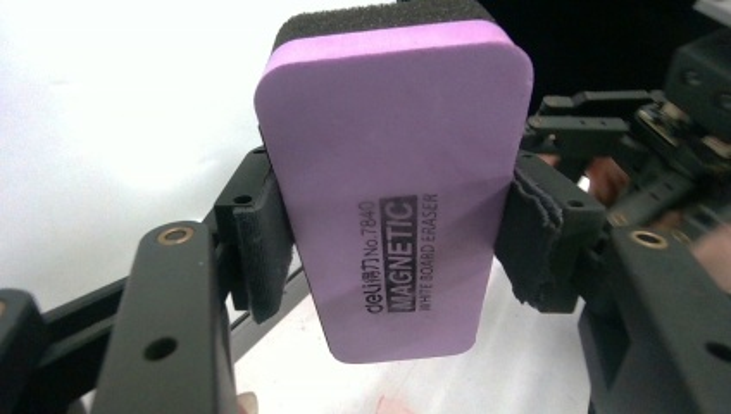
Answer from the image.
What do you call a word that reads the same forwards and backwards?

It's called a palindrome.

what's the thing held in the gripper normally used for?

Wiping marker off whiteboards

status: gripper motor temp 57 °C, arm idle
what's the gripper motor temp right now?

57 °C

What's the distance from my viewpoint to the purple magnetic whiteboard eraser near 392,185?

Somewhere near 3.5 inches.

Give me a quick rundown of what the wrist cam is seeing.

A dark gripper is holding a purple eraser with printed text on its face and a dark foam-like layer along the top. Behind it are pale, whitish surfaces on the left and below. On the right there's more dark mechanical hardware, out of focus, against a black background.

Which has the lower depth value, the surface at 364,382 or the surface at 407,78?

It looks like the surface at 407,78 is nearer.

